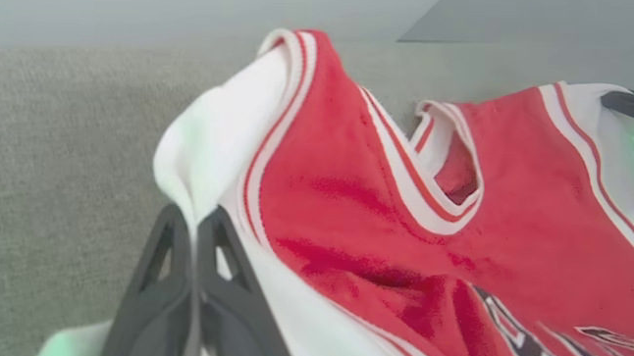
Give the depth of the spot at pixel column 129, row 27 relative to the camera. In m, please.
Approximately 0.40 m
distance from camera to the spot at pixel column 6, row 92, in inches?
Approximately 8 in
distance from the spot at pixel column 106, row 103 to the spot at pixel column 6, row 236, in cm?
Approximately 9 cm
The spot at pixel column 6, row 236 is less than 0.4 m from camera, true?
Yes
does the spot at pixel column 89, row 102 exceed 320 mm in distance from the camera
No
